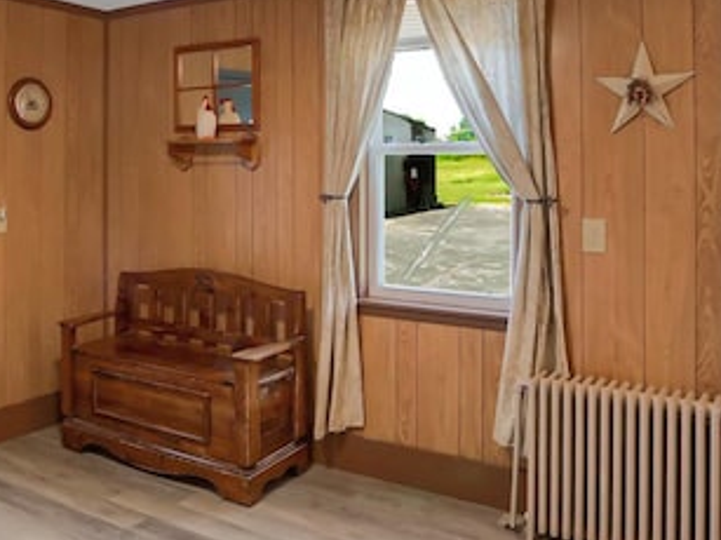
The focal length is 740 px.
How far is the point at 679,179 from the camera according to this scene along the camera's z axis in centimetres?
293

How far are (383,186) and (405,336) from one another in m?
0.72

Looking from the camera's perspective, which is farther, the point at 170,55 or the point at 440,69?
the point at 170,55

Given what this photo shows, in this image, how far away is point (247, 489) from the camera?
3.25m

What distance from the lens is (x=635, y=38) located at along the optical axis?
2.93 metres

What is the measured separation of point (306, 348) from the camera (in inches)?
144

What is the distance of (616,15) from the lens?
2.95 meters

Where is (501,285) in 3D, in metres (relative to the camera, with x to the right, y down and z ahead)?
(0.61, 0.05, 3.41)

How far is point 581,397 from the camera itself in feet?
9.76

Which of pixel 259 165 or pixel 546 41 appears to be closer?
pixel 546 41

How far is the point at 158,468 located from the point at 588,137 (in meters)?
2.38

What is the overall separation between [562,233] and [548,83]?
24.3 inches

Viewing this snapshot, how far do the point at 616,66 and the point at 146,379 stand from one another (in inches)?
96.1

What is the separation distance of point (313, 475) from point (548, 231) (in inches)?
62.4

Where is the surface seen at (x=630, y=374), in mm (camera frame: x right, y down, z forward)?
(1030, 388, 3094)

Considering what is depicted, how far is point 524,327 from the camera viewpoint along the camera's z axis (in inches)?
124

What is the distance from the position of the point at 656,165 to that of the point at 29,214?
3.05 metres

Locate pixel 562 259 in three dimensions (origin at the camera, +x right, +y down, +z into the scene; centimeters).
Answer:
(81, -6, 316)

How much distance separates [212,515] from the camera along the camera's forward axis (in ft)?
10.4

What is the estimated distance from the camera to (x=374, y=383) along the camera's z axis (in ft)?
11.8
